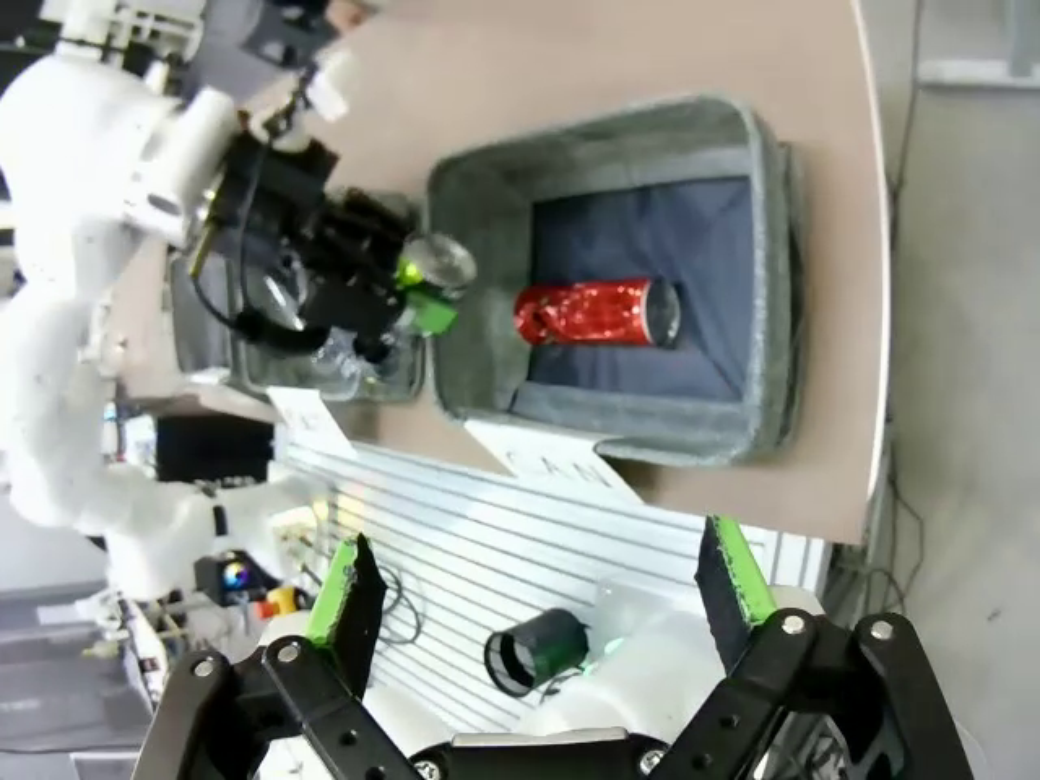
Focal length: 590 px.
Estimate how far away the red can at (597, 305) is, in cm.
43.8
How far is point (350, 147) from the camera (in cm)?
73.5
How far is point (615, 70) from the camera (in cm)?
46.4
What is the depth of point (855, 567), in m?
1.138
